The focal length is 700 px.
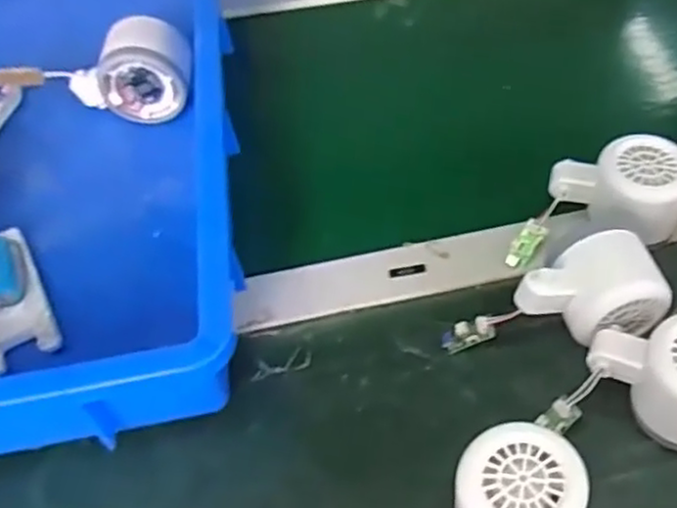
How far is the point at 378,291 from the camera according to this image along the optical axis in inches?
17.24

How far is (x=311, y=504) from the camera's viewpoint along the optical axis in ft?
1.170

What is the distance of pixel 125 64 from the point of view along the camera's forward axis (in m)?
0.523

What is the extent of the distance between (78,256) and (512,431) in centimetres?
30.5

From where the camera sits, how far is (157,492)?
1.211 feet

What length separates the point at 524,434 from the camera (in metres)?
0.310

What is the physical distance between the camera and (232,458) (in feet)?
1.239

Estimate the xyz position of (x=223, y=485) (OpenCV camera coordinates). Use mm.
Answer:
(-55, 118, 366)

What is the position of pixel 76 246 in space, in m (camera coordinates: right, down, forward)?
(-0.163, -0.003, 0.491)

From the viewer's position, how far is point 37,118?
1.885ft

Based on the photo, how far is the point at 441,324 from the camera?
416 mm

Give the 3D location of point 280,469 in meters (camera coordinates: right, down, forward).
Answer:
(-0.028, 0.112, 0.371)

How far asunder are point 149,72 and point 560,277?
0.328 m

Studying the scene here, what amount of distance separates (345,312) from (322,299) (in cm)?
1.7

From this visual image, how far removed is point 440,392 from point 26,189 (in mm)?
324

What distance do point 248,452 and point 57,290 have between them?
0.161 meters

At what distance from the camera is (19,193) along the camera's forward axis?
1.726 feet
